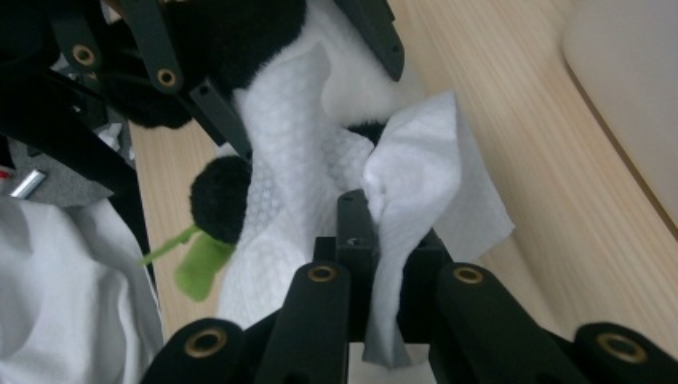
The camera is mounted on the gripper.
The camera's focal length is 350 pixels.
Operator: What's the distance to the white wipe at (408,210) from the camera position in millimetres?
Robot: About 88 millimetres.
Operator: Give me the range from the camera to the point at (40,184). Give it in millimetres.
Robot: I'd estimate 1125 millimetres.
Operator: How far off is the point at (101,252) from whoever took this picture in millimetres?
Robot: It's roughly 337 millimetres from the lens.
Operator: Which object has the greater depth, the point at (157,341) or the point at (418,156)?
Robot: The point at (157,341) is farther.
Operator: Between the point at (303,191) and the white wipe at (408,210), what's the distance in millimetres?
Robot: Around 30 millimetres.
